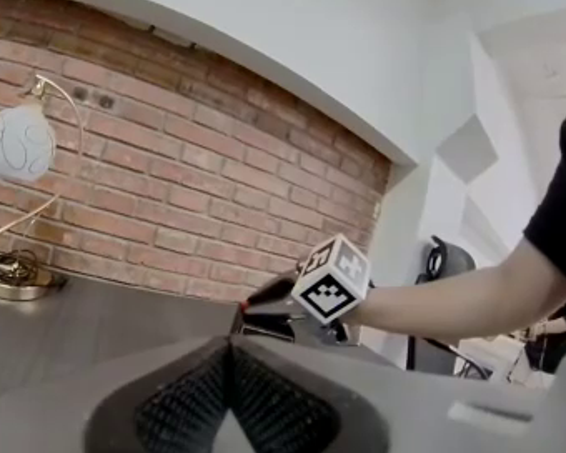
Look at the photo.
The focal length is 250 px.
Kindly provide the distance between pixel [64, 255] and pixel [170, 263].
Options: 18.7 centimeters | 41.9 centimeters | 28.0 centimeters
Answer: 28.0 centimeters
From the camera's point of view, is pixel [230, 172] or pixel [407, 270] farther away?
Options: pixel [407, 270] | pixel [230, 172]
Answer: pixel [407, 270]
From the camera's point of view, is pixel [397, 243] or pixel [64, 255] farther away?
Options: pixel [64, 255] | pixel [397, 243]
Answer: pixel [397, 243]
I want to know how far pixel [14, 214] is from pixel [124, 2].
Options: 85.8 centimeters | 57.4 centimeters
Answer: 57.4 centimeters
